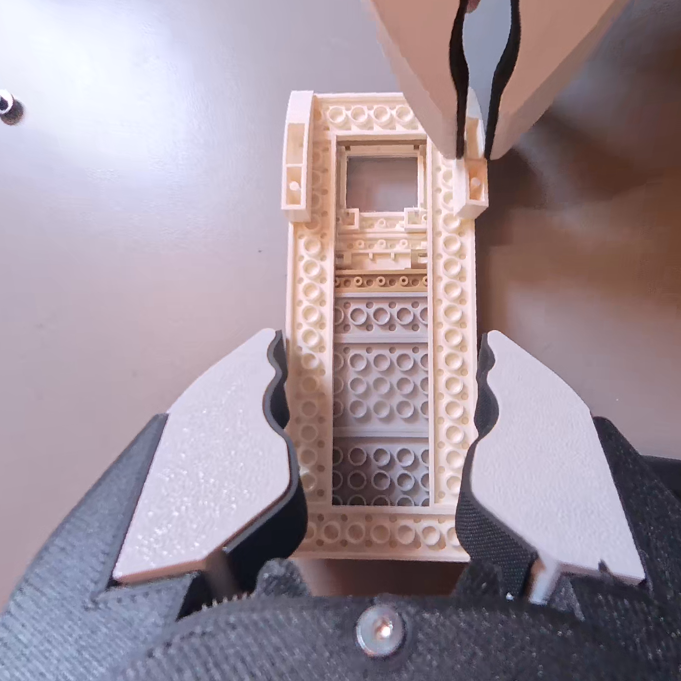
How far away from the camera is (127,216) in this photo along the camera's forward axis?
0.17 metres

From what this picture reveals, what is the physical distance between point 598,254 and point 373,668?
0.489 ft

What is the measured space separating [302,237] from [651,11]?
16.1 cm

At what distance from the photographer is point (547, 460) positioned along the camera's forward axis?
7.3 centimetres

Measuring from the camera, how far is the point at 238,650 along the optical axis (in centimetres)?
4.8

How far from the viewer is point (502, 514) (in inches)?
2.53

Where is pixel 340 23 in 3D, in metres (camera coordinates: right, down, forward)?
(0.002, -0.128, 0.168)

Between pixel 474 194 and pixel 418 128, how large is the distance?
0.04 m

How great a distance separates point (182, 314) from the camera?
163mm

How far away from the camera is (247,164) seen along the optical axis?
0.547 feet

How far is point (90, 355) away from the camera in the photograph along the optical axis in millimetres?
166

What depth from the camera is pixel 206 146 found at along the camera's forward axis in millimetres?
171

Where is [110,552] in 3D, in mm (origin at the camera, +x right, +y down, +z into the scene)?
(-35, 34, 65)

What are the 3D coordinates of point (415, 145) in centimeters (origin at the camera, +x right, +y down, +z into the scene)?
(2.9, -7.3, 15.0)

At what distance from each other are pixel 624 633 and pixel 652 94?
0.597 ft

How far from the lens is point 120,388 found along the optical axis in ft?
0.53
